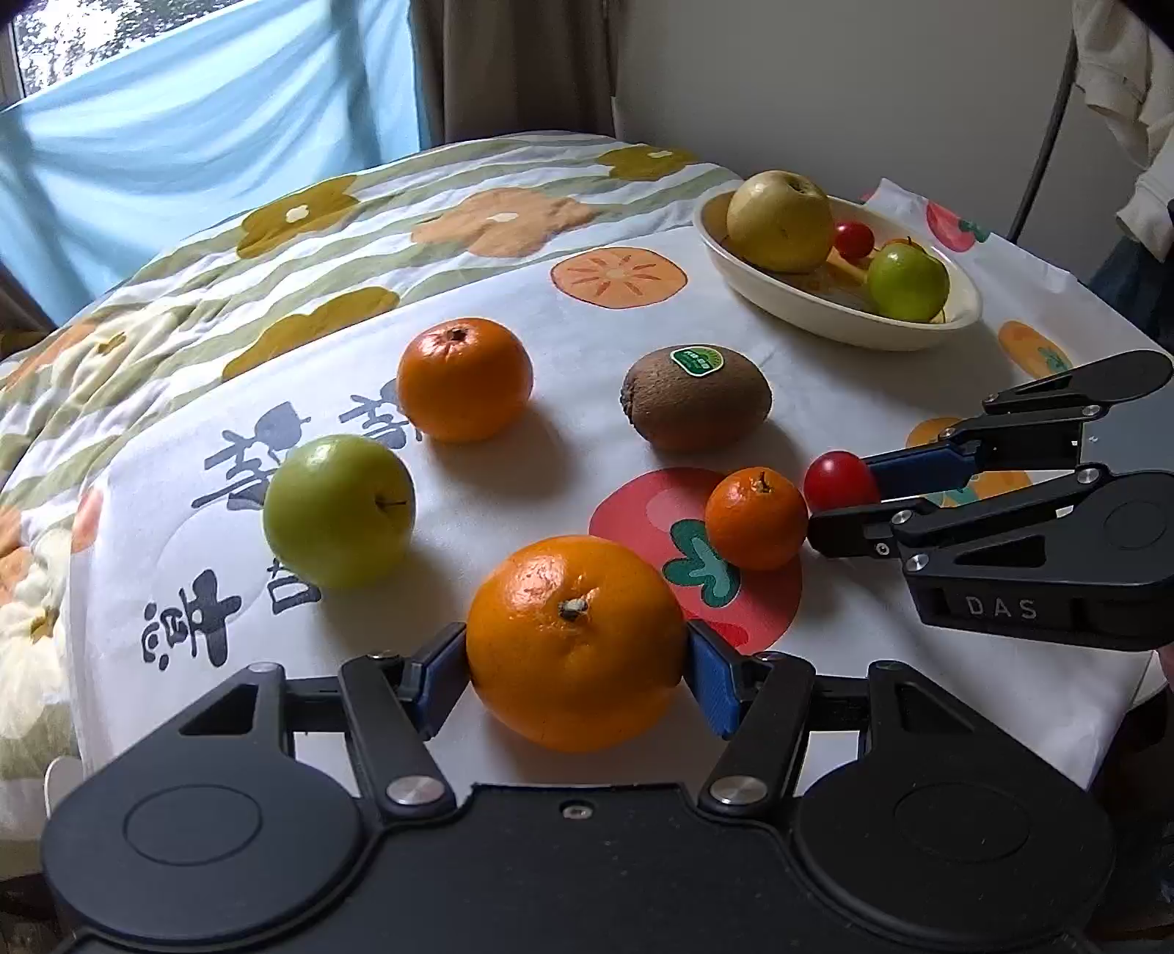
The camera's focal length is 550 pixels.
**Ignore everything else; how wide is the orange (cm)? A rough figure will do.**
Around 5 centimeters

